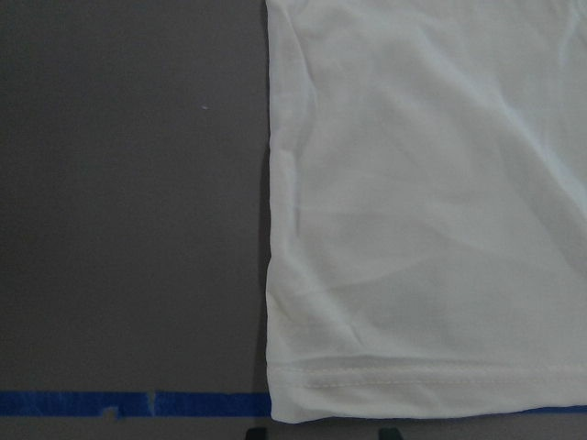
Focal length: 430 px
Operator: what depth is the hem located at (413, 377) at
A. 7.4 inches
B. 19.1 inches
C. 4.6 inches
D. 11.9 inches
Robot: A
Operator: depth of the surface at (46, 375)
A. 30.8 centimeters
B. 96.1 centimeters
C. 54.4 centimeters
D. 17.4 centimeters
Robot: D
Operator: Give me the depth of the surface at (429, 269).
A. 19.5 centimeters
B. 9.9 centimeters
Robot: A
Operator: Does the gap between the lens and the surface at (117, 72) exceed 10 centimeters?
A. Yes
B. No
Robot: A
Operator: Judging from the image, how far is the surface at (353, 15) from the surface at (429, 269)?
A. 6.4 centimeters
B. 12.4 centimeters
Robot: B
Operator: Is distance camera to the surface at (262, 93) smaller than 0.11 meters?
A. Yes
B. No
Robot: B
